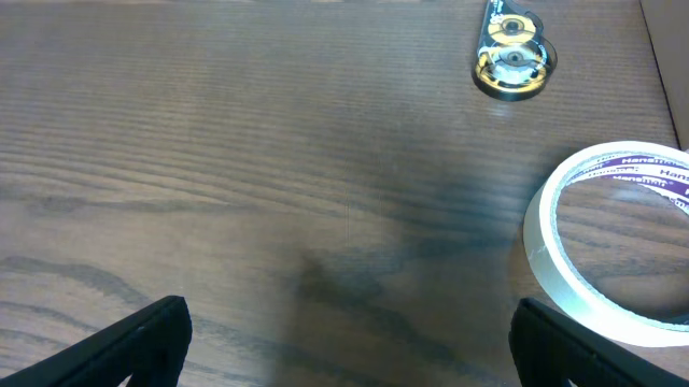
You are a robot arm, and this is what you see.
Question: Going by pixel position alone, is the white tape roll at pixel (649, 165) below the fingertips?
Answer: no

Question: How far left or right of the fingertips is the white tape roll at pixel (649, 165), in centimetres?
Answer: 14.7 right

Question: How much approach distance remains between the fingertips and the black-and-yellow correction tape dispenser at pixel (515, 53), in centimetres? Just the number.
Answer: 15.9

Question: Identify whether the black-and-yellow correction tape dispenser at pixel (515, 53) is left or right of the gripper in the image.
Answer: right

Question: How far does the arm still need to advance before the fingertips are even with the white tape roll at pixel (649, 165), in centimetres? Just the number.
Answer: 8.6

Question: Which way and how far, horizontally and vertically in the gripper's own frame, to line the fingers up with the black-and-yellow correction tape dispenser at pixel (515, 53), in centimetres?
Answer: 10.3 right, 5.6 up

